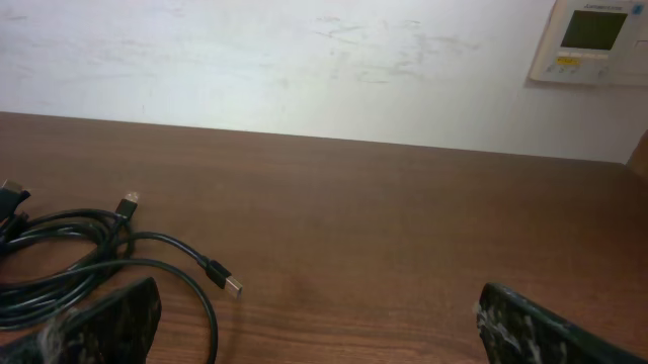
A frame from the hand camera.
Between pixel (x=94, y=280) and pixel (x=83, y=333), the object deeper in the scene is pixel (x=94, y=280).
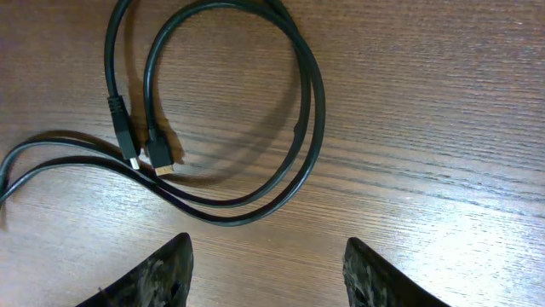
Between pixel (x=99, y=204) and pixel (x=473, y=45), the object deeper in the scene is pixel (x=99, y=204).
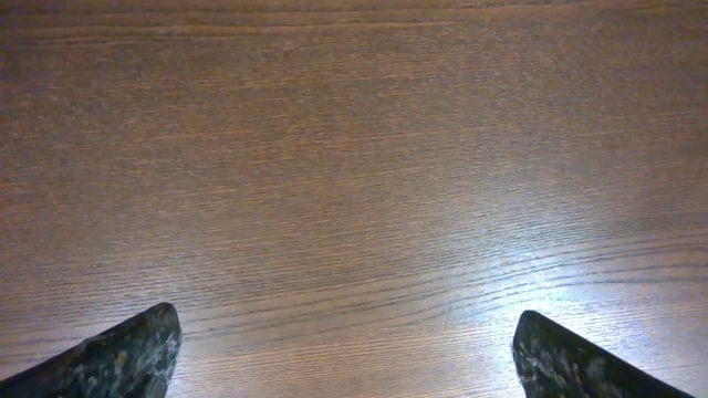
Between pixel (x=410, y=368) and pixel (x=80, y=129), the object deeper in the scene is pixel (x=410, y=368).
